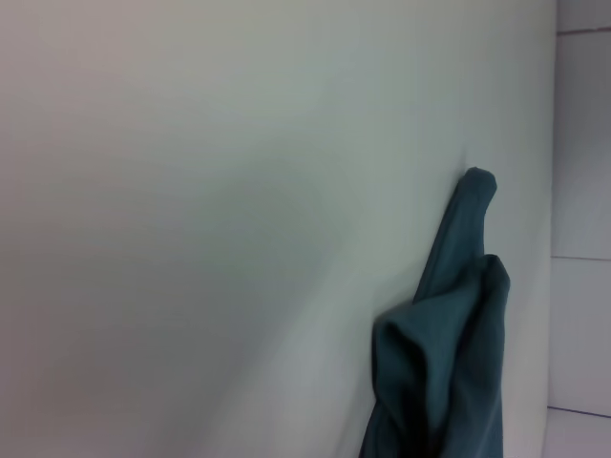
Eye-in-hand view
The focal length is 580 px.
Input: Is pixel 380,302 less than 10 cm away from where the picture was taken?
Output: no
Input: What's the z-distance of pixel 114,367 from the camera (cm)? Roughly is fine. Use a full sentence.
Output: The depth of pixel 114,367 is 9 cm.
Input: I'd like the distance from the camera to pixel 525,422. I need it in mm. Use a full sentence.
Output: Pixel 525,422 sits 778 mm from the camera.
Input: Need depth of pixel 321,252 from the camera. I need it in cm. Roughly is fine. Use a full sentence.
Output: Relative to the camera, pixel 321,252 sits at a depth of 16 cm.
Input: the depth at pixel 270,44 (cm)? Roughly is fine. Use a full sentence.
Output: The z-distance from the camera to pixel 270,44 is 13 cm.
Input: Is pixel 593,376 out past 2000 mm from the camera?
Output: no
